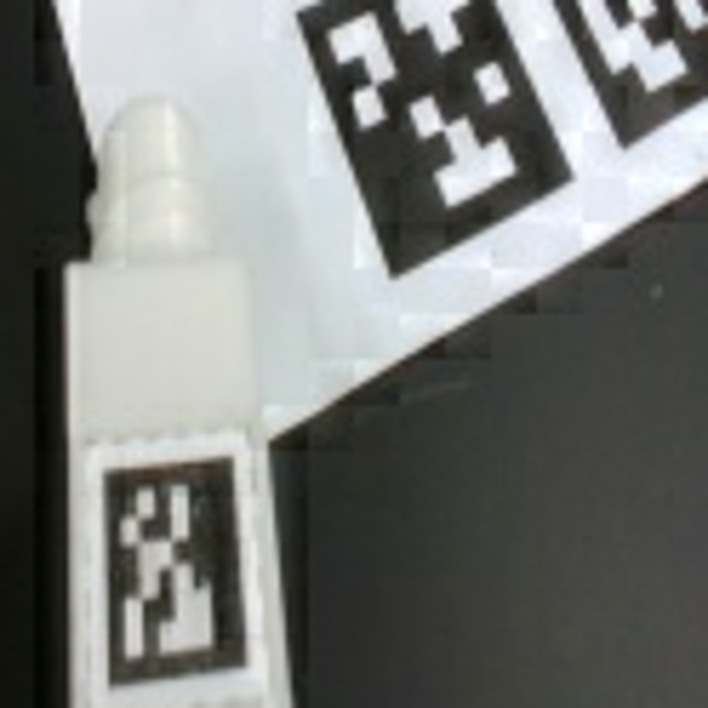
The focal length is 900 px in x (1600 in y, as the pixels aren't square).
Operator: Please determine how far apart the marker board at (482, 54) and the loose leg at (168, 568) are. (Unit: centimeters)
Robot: About 12.2 cm.
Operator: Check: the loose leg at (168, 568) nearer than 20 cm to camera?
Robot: Yes.
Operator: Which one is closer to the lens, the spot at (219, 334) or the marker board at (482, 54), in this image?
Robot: The spot at (219, 334).
